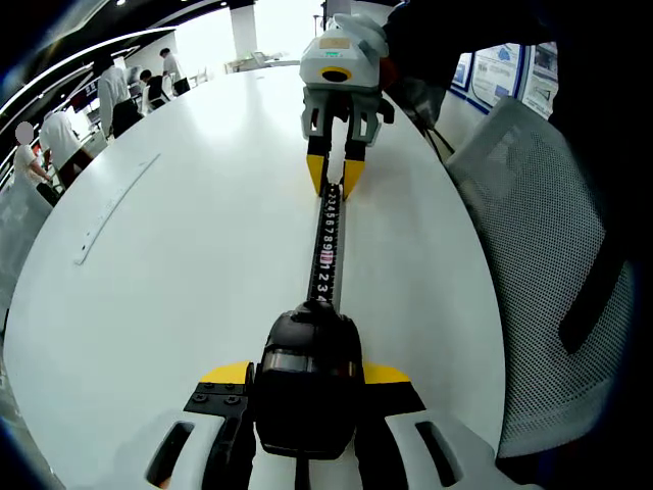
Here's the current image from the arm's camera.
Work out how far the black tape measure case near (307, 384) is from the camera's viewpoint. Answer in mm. 67mm
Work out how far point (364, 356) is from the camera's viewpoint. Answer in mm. 152mm
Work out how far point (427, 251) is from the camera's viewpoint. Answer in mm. 204mm
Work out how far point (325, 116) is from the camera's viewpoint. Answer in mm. 209mm
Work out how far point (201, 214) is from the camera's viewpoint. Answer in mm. 239mm
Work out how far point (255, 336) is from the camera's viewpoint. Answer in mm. 162mm
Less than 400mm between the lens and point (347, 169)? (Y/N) Y
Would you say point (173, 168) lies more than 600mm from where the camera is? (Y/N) N
